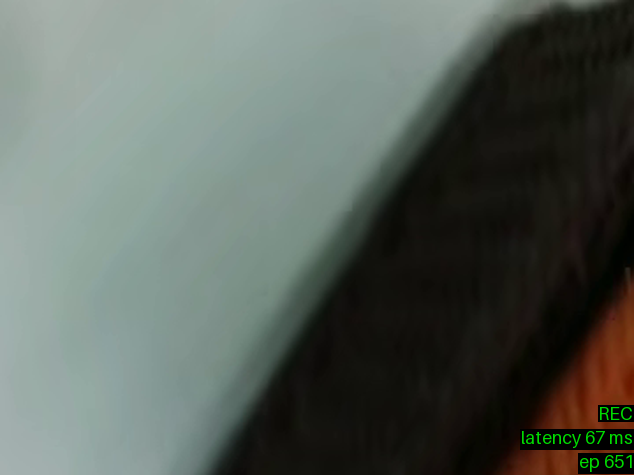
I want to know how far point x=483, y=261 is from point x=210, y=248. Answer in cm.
7.4
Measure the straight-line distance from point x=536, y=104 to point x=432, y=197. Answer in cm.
3.9
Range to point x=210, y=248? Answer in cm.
29.1
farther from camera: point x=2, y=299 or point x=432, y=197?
point x=432, y=197
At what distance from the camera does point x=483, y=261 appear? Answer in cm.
27.1
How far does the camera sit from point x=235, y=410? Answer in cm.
30.7
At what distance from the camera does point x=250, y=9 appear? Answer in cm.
28.9
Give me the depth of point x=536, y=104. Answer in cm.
30.9
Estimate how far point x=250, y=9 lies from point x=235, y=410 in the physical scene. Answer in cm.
11.3
